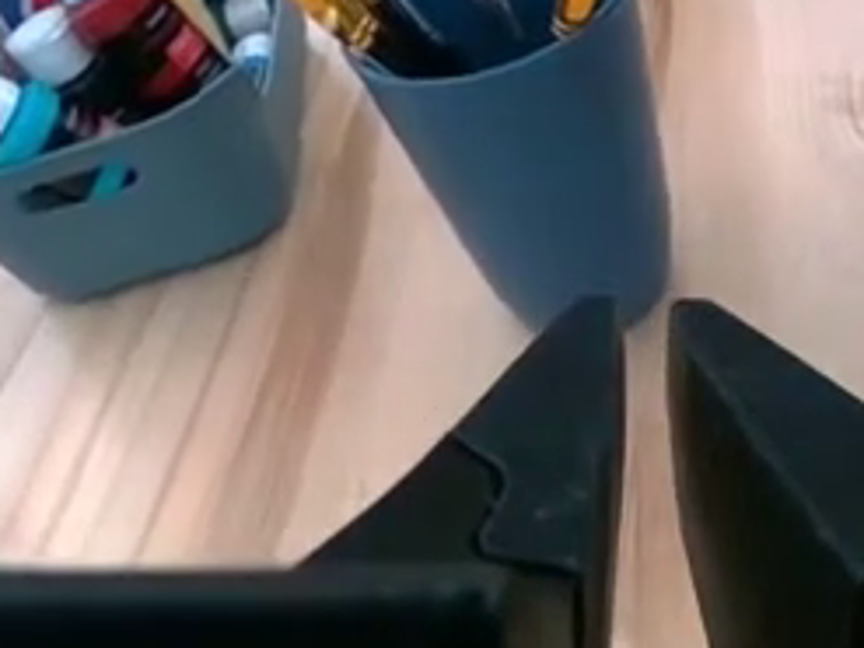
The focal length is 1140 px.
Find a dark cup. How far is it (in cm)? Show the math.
Position in the image: (533, 134)
Edges: (397, 139), (653, 104)
Apparent size = sqrt((653 - 397)^2 + (139 - 104)^2) = 258 px
True size: about 7.5 cm
Distance = focal length * true size / apparent size = 1140 * 7.5 / 258 = 33.1 cm
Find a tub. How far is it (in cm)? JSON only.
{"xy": [99, 187], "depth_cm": 42.0}
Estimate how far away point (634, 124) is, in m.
0.33
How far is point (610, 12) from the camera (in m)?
0.30
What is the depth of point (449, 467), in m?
0.07
